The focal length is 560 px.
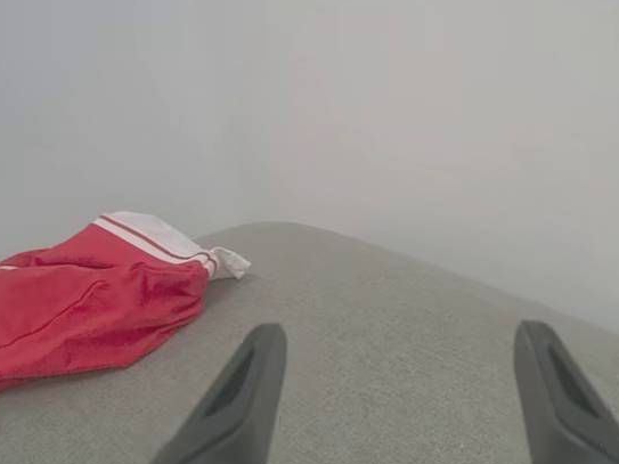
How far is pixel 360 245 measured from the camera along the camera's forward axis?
21.99 inches

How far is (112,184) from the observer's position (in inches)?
38.00

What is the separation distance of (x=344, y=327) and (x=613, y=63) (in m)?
0.324

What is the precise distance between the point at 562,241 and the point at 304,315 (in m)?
0.284

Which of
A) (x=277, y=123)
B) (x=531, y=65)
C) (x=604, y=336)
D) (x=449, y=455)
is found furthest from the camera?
(x=277, y=123)

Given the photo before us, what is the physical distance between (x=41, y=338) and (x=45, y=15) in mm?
594

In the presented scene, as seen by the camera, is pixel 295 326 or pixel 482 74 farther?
pixel 482 74

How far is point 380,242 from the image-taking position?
0.742 meters

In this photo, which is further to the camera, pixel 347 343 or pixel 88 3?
pixel 88 3

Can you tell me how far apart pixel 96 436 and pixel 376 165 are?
1.491ft

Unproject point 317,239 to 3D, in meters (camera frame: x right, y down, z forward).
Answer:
(0.009, 0.009, 0.574)

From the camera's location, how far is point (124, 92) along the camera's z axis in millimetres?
934

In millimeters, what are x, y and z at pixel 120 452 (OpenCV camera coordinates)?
(-110, 130, 347)

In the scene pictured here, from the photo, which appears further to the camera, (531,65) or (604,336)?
(531,65)

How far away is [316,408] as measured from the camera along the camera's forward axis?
0.350 metres

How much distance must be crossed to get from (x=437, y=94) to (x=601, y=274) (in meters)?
0.256

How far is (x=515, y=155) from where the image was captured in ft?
1.828

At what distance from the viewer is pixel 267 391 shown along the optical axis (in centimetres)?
9.4

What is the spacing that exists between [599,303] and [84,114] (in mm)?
772

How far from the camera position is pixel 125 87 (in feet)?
3.056

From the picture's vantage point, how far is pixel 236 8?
2.663 ft

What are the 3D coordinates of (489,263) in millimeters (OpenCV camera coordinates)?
(204, 37, 622)

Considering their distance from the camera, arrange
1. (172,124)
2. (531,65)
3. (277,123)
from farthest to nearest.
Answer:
(172,124)
(277,123)
(531,65)
